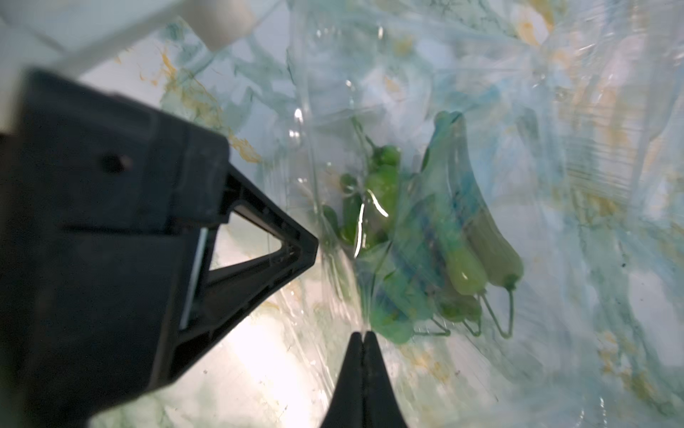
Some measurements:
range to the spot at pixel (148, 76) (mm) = 166
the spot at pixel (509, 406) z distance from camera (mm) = 184
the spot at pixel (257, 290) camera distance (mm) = 102
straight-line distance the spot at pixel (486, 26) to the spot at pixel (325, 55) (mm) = 136
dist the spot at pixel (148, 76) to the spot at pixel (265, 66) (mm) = 80
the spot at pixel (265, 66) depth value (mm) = 175
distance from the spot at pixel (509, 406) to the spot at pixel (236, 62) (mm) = 317
